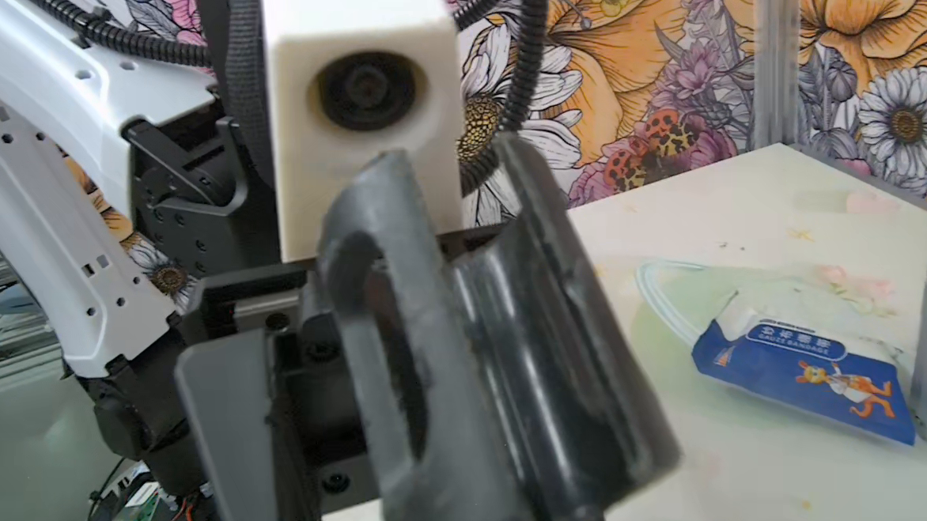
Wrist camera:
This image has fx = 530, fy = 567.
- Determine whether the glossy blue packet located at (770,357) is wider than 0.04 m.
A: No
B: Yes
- B: Yes
